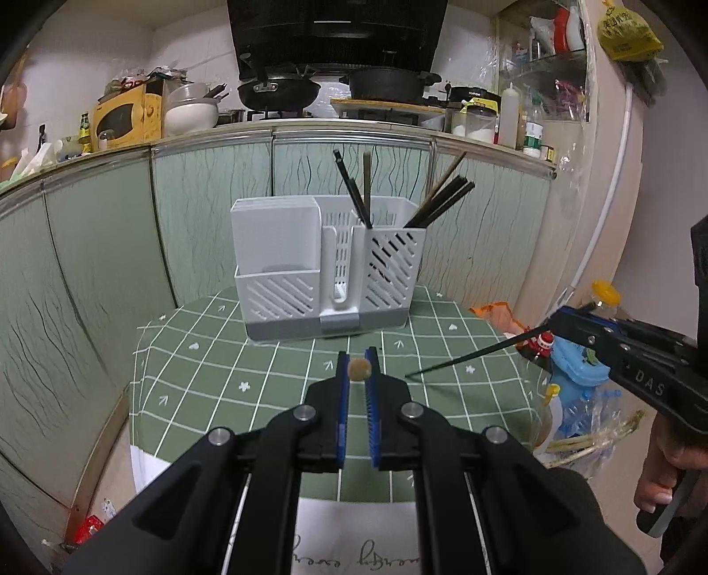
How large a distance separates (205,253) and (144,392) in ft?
2.222

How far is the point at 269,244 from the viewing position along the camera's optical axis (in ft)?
1.023

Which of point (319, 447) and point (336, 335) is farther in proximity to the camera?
point (336, 335)

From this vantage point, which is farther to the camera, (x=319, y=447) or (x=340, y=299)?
(x=340, y=299)

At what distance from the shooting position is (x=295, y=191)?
73.3 centimetres

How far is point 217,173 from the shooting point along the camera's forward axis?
68.9 centimetres

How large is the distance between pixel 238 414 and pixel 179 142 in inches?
32.32

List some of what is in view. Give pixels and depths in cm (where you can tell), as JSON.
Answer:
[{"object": "wooden chopstick", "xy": [358, 369]}, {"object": "black chopstick", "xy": [470, 356]}, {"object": "green checked table", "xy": [221, 367], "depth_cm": 31.5}]

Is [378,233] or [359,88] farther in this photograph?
[359,88]

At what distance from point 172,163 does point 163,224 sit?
221mm

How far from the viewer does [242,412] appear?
0.264 metres

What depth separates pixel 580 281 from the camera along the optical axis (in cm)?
65.4

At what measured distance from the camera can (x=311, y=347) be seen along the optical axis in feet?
1.200

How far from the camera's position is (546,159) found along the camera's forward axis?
0.656 metres

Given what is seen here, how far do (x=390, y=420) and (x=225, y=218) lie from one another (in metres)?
0.850

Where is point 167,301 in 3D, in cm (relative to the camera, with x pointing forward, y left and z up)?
(88.0, 73.0, -2.9)

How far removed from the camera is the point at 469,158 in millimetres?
660

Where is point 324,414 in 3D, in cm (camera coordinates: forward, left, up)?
(7.9, 0.9, -3.8)
